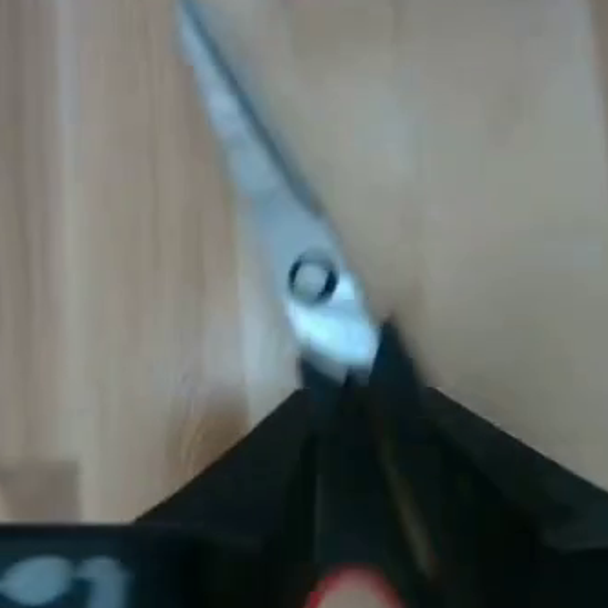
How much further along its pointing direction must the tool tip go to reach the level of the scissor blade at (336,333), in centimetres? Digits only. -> 2.0
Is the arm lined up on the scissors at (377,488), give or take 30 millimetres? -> yes
